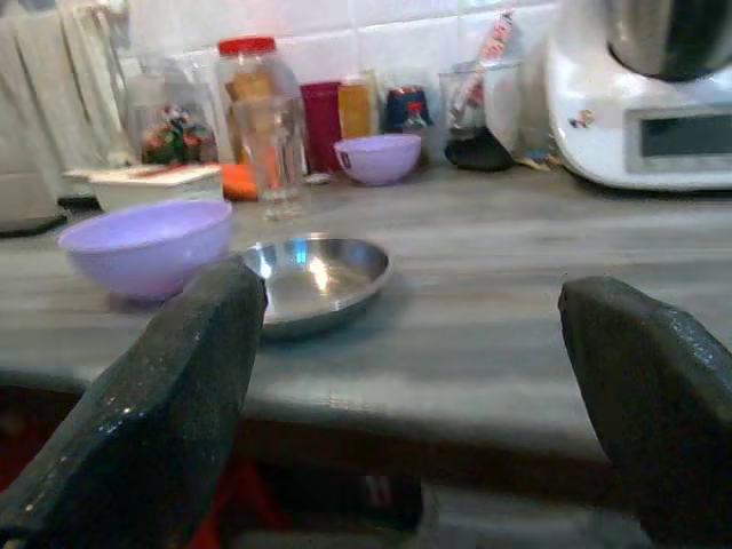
The point at (539, 419) appears at a camera distance of 22.6cm.
Seen from the camera, the point at (200, 491) lies at a depth of 7.0cm.
In terms of distance to the camera, between the point at (522, 386) and the point at (111, 331) the larger belongs to the point at (111, 331).
The point at (170, 342) sits 6.7cm from the camera.
The point at (638, 148) has a depth from the camera of 52.8cm.
The camera is separated from the point at (612, 90) by 56.0cm.
The distance from the point at (539, 419) to the point at (200, 491) is 19.4cm.
